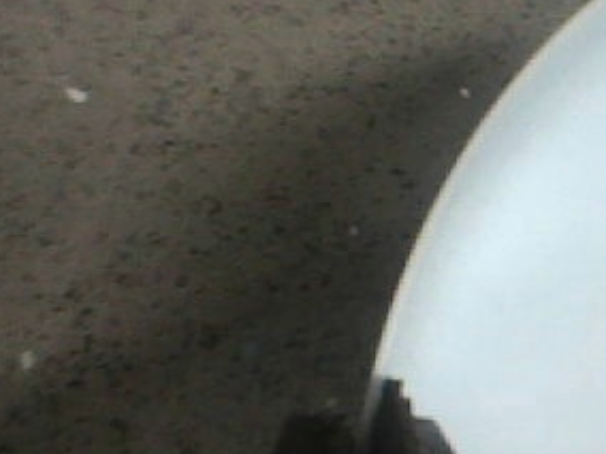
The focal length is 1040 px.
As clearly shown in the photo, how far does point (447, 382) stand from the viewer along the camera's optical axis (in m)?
0.150

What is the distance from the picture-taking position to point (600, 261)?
0.160 meters

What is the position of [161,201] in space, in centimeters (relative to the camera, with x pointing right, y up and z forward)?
(-3.1, 0.6, 23.3)

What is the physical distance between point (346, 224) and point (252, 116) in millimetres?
34

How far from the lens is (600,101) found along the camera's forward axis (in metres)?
0.159

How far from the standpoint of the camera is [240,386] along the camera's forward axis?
0.224 meters

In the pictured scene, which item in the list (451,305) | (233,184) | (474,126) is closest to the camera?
(451,305)

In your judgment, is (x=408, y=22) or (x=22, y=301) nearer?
(x=22, y=301)

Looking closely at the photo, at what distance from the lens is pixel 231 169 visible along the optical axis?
241mm

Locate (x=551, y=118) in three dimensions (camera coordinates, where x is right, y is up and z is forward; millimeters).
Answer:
(38, 16, 156)

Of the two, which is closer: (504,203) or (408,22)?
(504,203)

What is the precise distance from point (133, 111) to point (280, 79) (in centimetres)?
3.7

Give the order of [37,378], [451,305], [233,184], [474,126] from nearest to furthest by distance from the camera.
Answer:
[451,305] < [37,378] < [233,184] < [474,126]

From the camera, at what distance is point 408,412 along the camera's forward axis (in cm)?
12.5

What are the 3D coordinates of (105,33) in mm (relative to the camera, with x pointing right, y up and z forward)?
(-45, 44, 243)

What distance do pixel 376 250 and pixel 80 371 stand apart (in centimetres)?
7.3

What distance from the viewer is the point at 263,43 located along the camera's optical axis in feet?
0.836

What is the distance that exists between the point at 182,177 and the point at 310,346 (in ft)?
0.155

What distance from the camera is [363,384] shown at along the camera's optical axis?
233 mm

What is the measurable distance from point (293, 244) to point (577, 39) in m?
0.100

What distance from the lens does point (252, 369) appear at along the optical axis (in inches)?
8.92

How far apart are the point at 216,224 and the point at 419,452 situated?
13.1 centimetres
